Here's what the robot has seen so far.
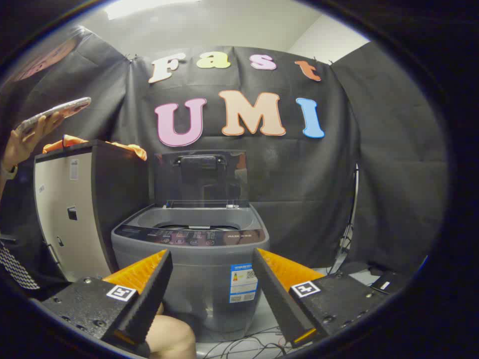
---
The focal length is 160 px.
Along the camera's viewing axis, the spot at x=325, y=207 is 84.1 centimetres out.
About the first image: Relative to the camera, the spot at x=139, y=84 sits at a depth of 74.3 centimetres.
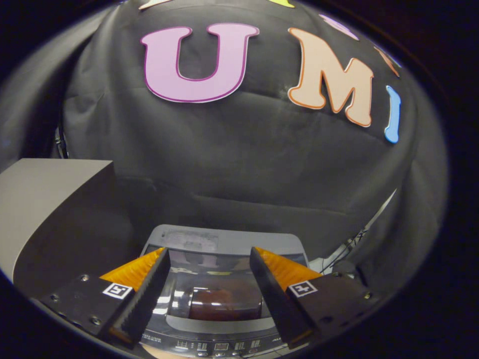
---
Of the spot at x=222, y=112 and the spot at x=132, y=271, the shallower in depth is the spot at x=132, y=271.
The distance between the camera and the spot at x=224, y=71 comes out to 28.2 centimetres.
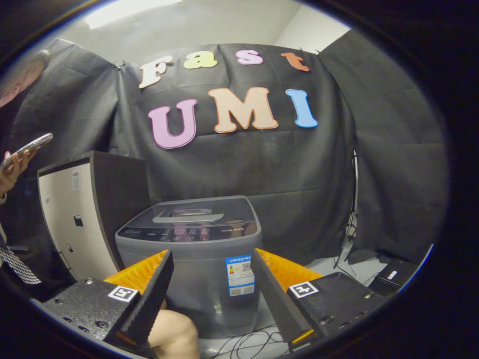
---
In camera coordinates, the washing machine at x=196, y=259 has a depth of 30.4 centimetres.
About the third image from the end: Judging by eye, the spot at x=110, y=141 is 72.9 centimetres from the camera.
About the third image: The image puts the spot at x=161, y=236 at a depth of 33.1 centimetres.
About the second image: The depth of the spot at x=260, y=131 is 37.1 centimetres.
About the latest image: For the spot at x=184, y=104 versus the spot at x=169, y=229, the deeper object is the spot at x=184, y=104.
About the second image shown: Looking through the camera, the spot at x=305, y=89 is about 30.5 centimetres away.
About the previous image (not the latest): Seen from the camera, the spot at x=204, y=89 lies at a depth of 30.5 centimetres.
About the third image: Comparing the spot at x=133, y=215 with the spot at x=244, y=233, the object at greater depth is the spot at x=133, y=215.
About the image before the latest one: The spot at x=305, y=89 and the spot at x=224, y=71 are 19.0 centimetres apart.
